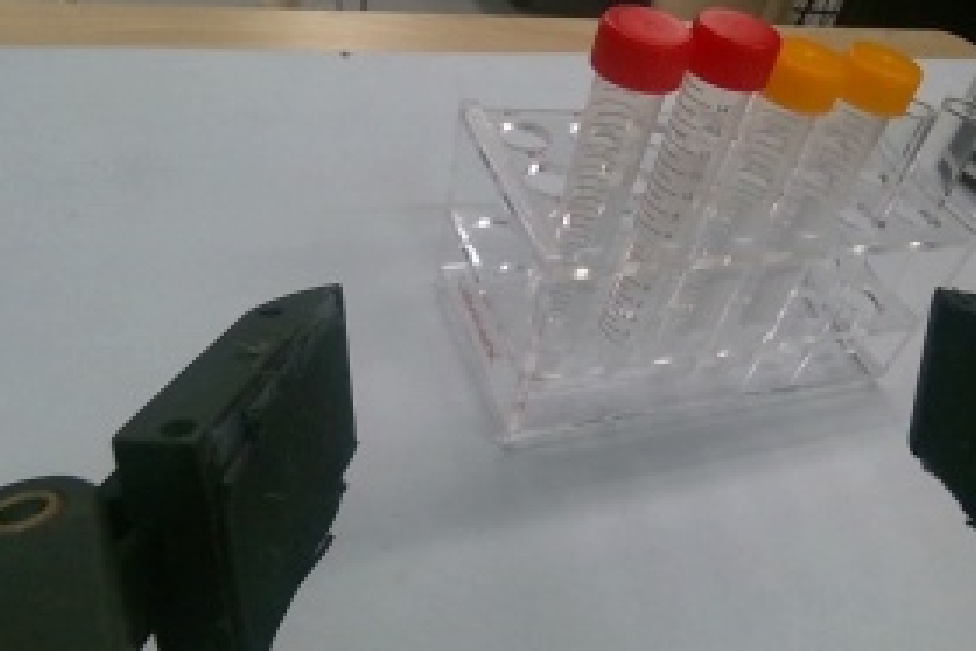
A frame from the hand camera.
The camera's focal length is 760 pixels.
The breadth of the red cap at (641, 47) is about 2.0 cm.
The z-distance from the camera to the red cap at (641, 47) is 15.7 cm.
